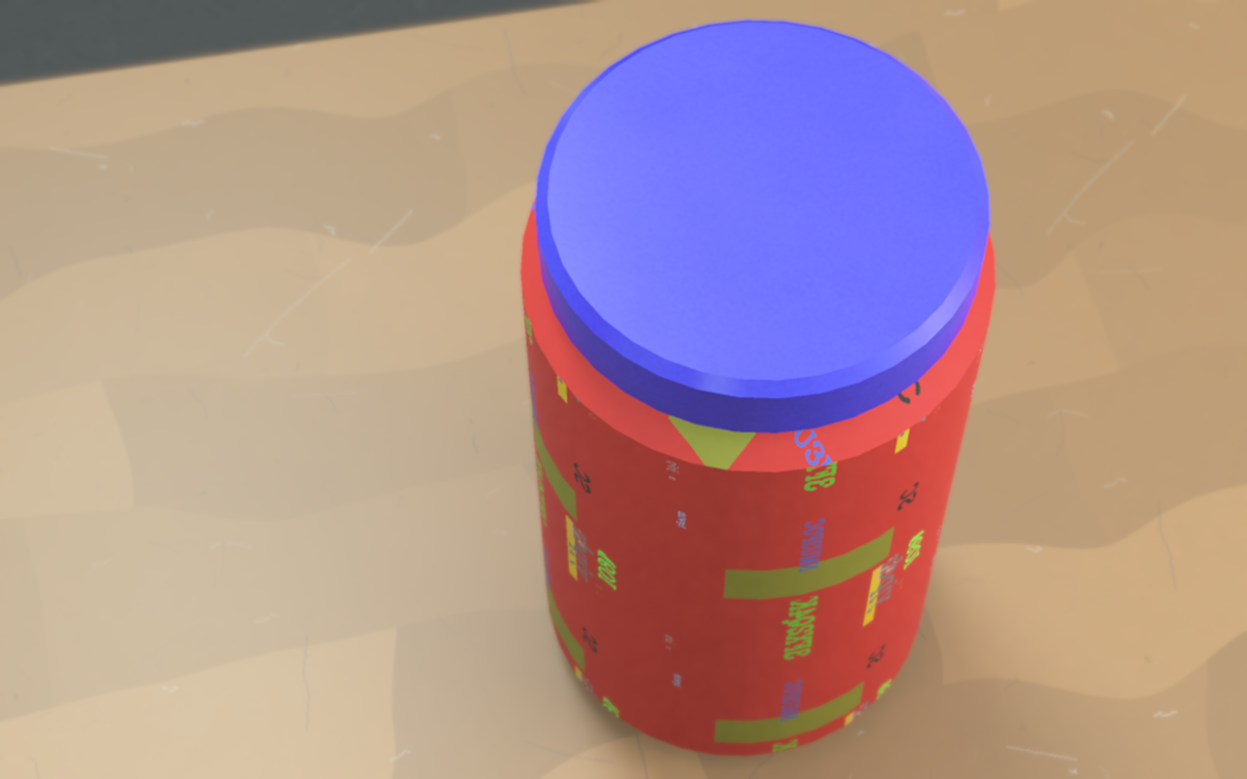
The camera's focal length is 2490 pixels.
Work out how far the jar at (750,375) is from the camera's viewpoint.

38 cm

When you look at this photo, can you tell me which of the two, point (634,461) or point (907,747), is positioned farther away from the camera that took it?

point (907,747)

What's the camera depth reading for point (891,192)?

39 cm

Of point (816,622) and point (60,217), which sits deeper in the scene?

point (60,217)

Compared to point (729,153), how much farther from the lens is point (516,230)?

17 cm

What is the direct line distance between the jar at (750,375) and point (729,153)?

4 cm

Using depth, how far is point (516,230) from point (816,622)?

15 cm

What is the direct line distance between point (891,192) and point (634,461)?

6 cm

